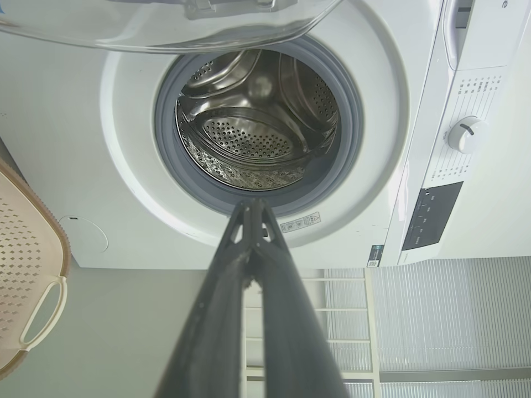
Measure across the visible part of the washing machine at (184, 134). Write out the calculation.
True size: about 82.5 cm
Edges: (0, 134), (487, 134)
Size in pixels = 487 - 0 = 487 px
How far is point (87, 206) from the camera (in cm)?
54.5
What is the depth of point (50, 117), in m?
0.441
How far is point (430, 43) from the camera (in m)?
0.360
